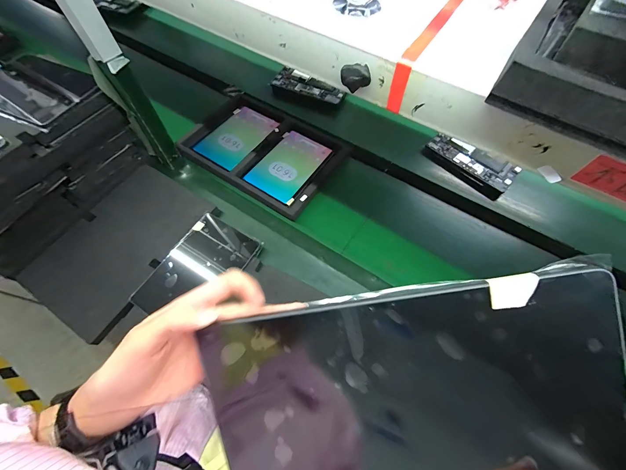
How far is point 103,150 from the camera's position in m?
0.67

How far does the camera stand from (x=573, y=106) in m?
0.19

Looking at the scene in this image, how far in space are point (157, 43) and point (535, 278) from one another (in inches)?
68.19

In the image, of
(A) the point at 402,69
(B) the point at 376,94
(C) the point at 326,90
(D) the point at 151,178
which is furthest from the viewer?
(C) the point at 326,90

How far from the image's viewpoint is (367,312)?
16.9 cm

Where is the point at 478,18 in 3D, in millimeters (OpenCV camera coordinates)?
(201, -262, 326)

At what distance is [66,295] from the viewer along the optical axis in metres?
0.67

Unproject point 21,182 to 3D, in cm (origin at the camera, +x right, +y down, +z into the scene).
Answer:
(-60.2, -10.8, 55.6)

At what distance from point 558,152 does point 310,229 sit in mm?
501

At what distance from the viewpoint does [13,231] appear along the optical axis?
0.60 m

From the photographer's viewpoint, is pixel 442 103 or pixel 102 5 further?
pixel 102 5

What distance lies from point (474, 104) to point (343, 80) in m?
0.13

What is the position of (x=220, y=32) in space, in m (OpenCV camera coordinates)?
(-0.119, -0.259, 0.346)

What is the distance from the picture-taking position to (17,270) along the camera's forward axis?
0.63 metres

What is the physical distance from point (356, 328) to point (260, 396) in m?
0.21

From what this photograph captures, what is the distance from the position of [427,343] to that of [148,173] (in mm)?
815

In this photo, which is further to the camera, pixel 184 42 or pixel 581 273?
pixel 184 42

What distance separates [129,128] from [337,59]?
0.66 m

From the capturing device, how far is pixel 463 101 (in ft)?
0.80

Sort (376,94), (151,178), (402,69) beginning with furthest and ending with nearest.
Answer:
(151,178), (376,94), (402,69)

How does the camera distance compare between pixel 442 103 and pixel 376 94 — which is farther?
pixel 376 94

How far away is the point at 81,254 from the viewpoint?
0.66 metres

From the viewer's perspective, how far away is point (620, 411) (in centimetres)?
15.1
